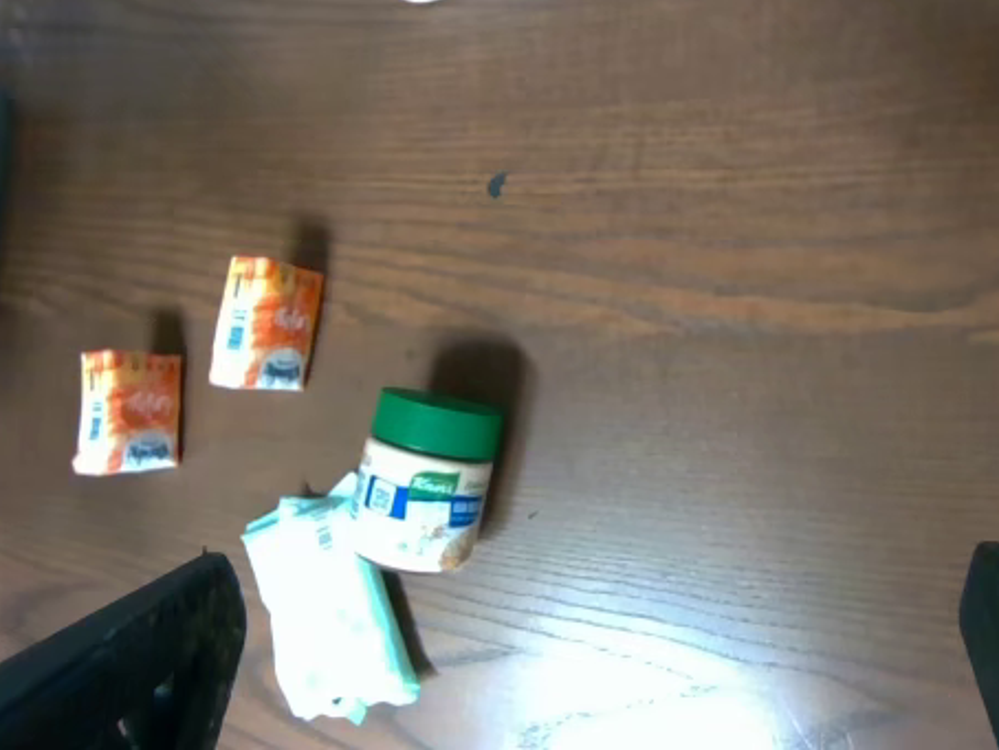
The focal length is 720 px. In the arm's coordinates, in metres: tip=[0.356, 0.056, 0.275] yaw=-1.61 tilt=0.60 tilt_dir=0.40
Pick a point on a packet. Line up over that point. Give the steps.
Packet: at (128, 418)
Where the gripper would land: (745, 478)
Gap right in the picture: about -0.364 m
Gap up in the picture: about 0.028 m
Picture right, in the arm's axes = (cos(yaw), sin(yaw)) = (cos(-1.61), sin(-1.61)) = (-0.039, -0.999)
Picture up, in the arm's axes = (-sin(yaw), cos(yaw)) = (0.999, -0.039)
Move = gap right * picture right + gap up * picture up = -0.364 * (-0.039, -0.999) + 0.028 * (0.999, -0.039) = (0.042, 0.363) m
New position = tip + move = (0.356, 0.056) + (0.042, 0.363) = (0.398, 0.419) m
Distance to move = sqrt(0.042^2 + 0.363^2) = 0.365 m
Lined up to begin with (within 0.02 m)? 0.365 >= 0.02, so no
